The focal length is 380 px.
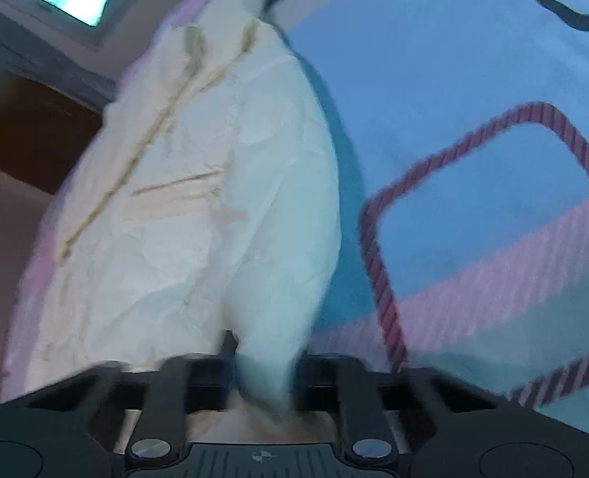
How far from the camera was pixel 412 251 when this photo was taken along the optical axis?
14.5cm

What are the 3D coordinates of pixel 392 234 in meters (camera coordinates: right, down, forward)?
(0.041, -0.002, 0.155)

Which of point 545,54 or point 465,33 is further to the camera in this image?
point 465,33

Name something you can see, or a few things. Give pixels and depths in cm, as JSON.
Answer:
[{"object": "sheet", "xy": [489, 103], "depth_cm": 14.2}]

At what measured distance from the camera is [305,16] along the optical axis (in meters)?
0.29

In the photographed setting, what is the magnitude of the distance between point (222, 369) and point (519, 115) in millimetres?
146

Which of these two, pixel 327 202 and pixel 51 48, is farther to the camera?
pixel 51 48

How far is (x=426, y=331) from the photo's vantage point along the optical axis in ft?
0.42

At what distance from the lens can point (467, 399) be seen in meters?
0.07

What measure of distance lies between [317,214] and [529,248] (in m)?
0.08

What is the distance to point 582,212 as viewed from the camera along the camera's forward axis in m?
0.10

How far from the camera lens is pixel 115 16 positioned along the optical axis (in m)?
1.60

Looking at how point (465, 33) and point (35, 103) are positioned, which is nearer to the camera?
point (465, 33)

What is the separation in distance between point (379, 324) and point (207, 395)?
0.08 meters

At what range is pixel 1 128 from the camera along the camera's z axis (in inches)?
71.66

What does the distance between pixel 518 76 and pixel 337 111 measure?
0.11 metres

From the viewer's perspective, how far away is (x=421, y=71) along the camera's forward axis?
6.94 inches

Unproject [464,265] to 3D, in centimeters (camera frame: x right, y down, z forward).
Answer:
(6.2, 0.9, 12.7)
